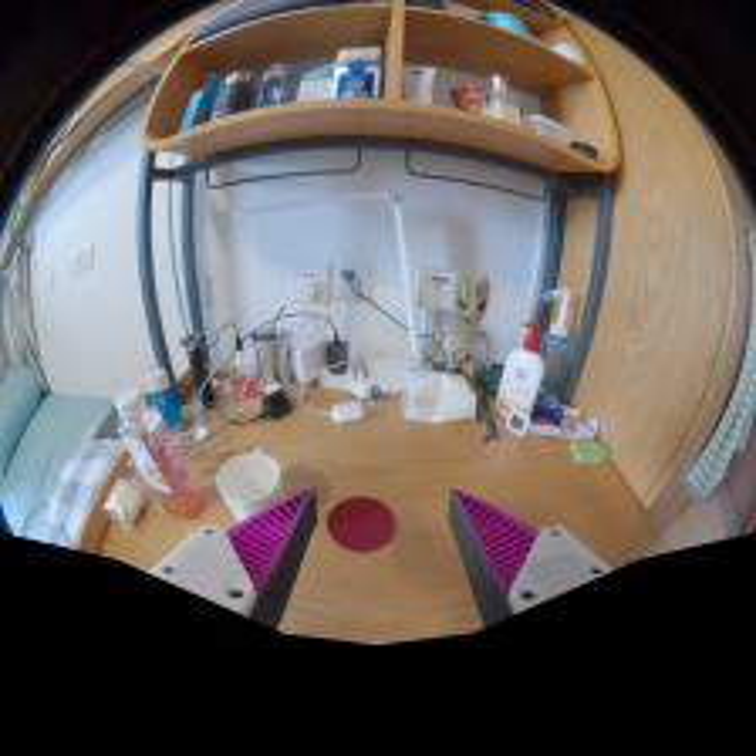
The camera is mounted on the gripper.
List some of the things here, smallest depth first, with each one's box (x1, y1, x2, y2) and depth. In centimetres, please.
pink liquid bottle: [115, 388, 206, 520], 23.4 cm
white mug: [216, 446, 287, 520], 32.4 cm
dark red round coaster: [327, 496, 395, 554], 34.0 cm
blue bottle: [145, 368, 182, 432], 40.1 cm
green soap bar: [570, 442, 611, 462], 42.8 cm
white pump bottle: [496, 324, 543, 418], 49.4 cm
black power adapter: [256, 388, 290, 418], 50.5 cm
white tissue pack: [402, 371, 476, 425], 51.4 cm
blue bottle: [540, 290, 570, 395], 52.3 cm
beige figurine: [432, 277, 489, 378], 57.9 cm
black power adapter: [327, 338, 348, 375], 58.5 cm

